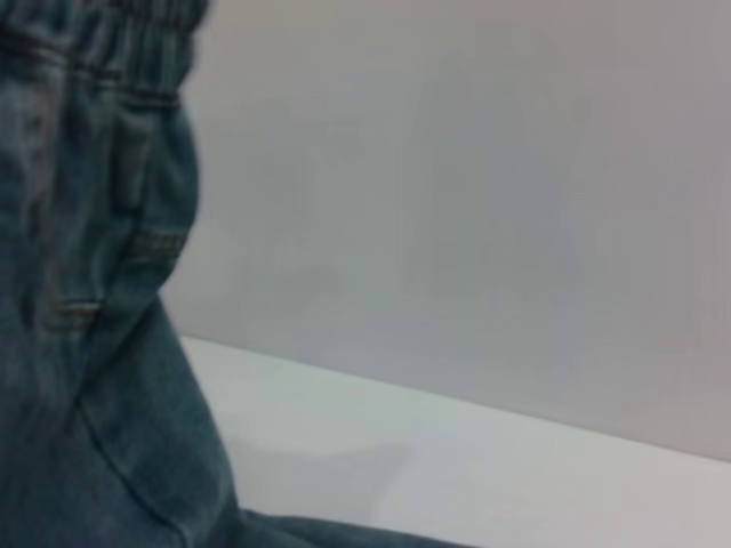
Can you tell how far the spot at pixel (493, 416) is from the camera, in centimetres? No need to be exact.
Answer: 39 cm
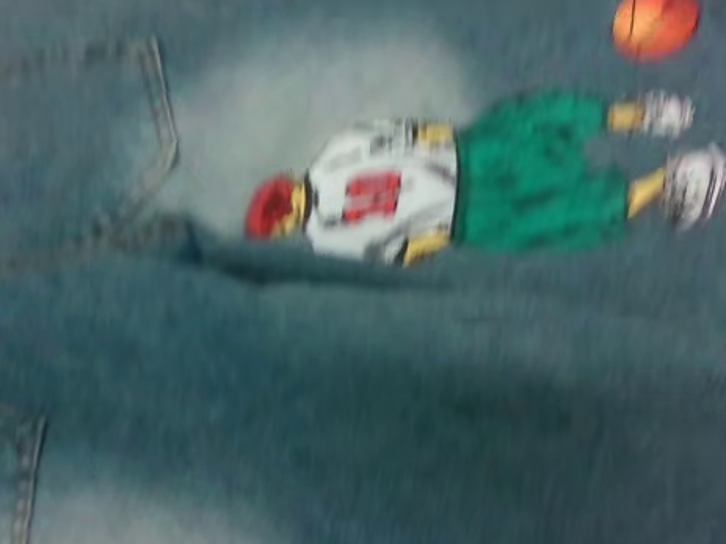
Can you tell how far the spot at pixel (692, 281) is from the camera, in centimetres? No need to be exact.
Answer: 27 cm
